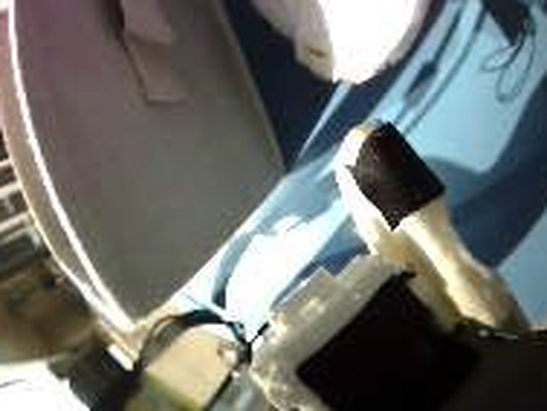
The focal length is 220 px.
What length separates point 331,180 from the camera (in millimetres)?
183

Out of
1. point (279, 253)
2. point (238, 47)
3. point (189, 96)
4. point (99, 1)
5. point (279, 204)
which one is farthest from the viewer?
point (279, 253)

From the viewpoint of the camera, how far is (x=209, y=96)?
115 millimetres

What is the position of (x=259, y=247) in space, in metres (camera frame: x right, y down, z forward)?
(-0.016, 0.050, 0.260)

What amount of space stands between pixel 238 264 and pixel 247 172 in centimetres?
18.3

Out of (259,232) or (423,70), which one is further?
(259,232)

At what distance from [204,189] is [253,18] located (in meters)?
0.140

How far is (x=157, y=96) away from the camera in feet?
0.263

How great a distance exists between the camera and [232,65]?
13.7 centimetres

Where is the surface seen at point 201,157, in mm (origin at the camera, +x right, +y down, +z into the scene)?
(-37, -24, 108)

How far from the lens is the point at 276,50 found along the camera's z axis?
141 millimetres

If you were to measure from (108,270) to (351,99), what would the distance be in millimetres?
170

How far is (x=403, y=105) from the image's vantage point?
13.1cm

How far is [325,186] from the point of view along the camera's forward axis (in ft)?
0.615

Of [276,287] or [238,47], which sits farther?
[276,287]

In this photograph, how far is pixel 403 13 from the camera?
0.202 feet

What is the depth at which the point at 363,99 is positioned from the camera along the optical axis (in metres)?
0.140

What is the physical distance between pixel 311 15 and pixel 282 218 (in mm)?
178

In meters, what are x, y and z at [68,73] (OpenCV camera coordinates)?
(-0.068, -0.040, 0.044)

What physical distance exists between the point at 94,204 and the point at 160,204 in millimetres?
30

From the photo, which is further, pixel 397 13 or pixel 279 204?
pixel 279 204

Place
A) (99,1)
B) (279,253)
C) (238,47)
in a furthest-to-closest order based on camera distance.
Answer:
1. (279,253)
2. (238,47)
3. (99,1)

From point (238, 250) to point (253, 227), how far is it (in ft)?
0.164
